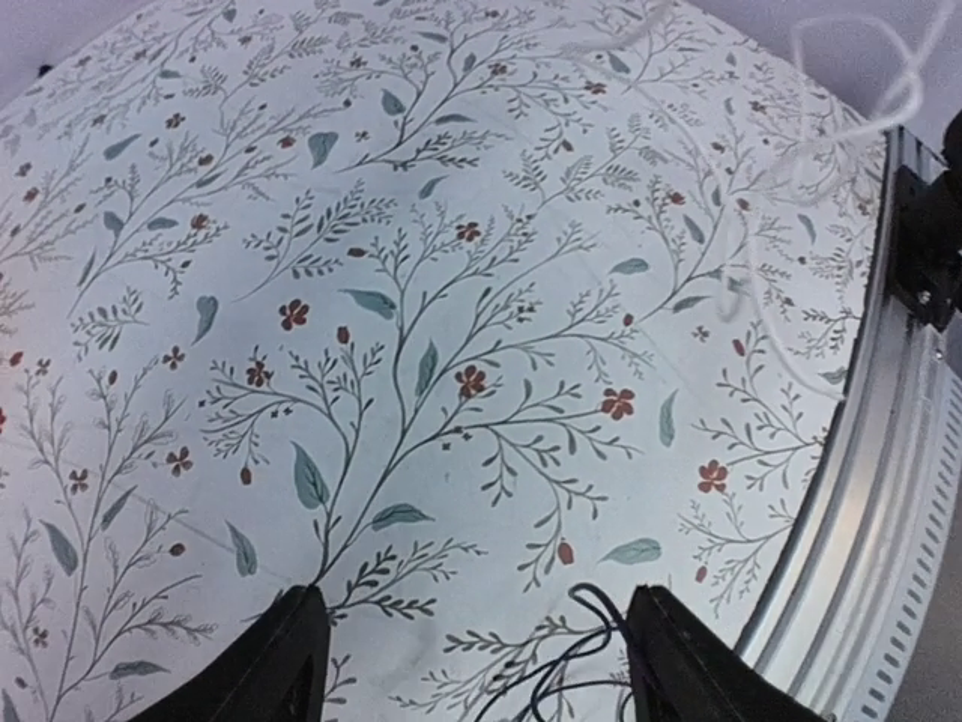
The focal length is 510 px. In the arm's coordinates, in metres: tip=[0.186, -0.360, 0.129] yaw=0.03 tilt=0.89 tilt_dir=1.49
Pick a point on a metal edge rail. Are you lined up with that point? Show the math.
Metal edge rail: at (857, 497)
Where the gripper would land if it went straight down: (443, 595)
Offset right in the picture ≈ 0.239 m
Offset up in the picture ≈ 0.030 m
Picture right, in the arm's axes = (cos(yaw), sin(yaw)) = (cos(0.03), sin(0.03)) = (1.000, 0.030)
Picture up, in the arm's axes = (-sin(yaw), cos(yaw)) = (-0.030, 1.000)
Move = offset right × picture right + offset up × picture up = 0.239 × (1.000, 0.030) + 0.030 × (-0.030, 1.000) = (0.238, 0.037) m
New position = tip + move = (0.186, -0.360) + (0.238, 0.037) = (0.424, -0.323) m
Distance to move = √(0.238² + 0.037²) = 0.241 m
Lined up (within 0.02 m)? 0.241 ≥ 0.02, so no
